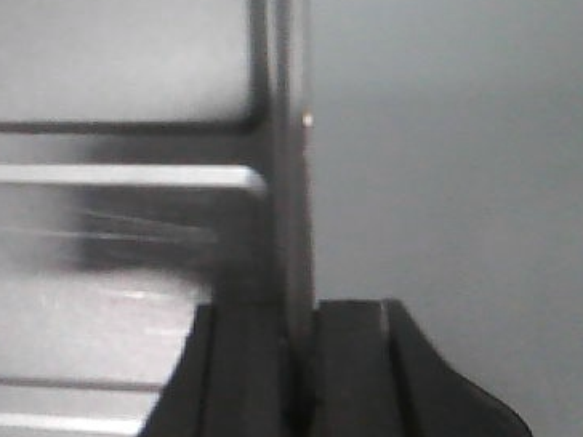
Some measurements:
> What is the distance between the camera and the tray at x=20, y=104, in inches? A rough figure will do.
Roughly 5 in.
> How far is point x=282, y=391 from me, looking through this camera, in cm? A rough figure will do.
That's 9 cm.
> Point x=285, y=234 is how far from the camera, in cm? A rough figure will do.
12 cm.
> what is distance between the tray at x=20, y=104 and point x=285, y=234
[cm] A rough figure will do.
About 5 cm, straight-line.
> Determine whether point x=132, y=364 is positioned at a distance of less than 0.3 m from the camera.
yes
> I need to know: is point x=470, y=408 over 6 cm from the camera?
yes
